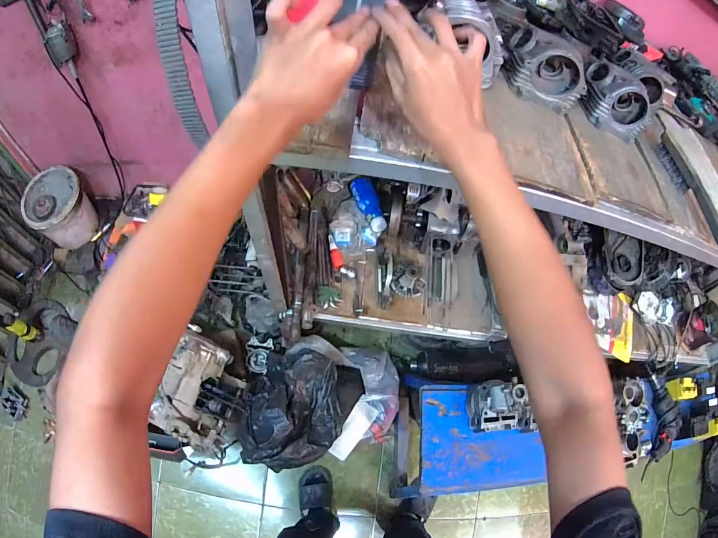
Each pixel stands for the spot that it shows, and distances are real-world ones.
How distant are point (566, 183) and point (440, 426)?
0.655 m

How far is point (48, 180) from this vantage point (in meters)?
1.212

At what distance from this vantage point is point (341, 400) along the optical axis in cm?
115.1

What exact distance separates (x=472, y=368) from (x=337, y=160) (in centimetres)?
104.7

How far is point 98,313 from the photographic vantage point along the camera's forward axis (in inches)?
7.99

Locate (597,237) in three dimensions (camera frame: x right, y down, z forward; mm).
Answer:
(729, -110, 1009)

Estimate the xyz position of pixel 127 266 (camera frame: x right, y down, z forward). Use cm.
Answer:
(-14.8, -0.4, 21.7)

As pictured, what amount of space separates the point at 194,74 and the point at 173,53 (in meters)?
0.035

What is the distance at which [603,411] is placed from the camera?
0.239 metres

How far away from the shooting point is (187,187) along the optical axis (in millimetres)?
244

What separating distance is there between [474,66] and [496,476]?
35.55 inches

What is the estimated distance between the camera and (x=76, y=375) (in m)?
0.187

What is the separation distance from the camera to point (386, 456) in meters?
1.262

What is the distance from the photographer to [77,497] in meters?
0.151

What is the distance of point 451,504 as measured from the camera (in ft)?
3.949

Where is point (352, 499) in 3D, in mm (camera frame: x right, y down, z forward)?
(-3, 804, 1181)

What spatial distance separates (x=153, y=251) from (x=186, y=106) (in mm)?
193
